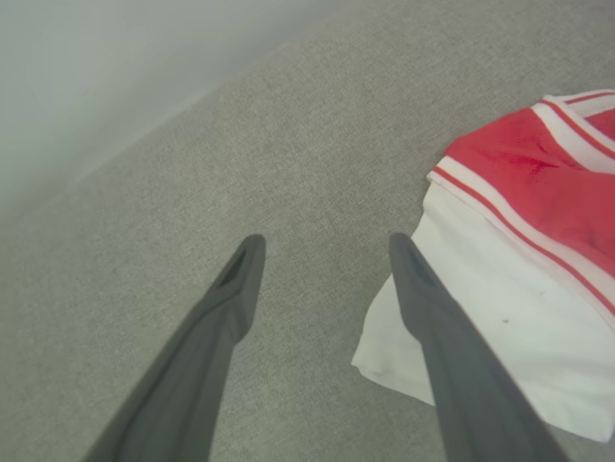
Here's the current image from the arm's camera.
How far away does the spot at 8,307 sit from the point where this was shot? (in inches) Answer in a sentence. The depth is 10 in.
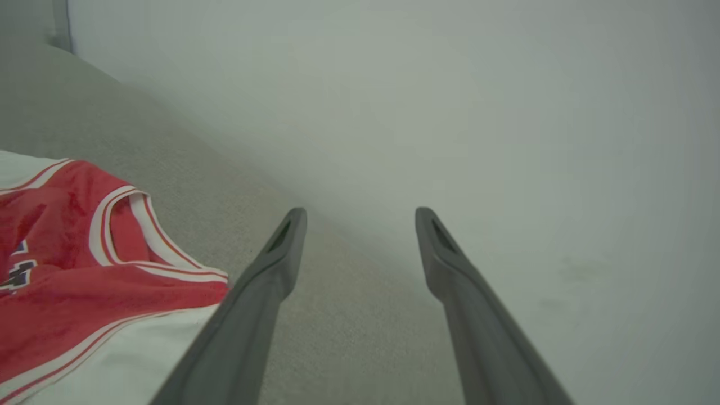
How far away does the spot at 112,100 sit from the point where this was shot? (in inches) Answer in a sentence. The depth is 17 in.
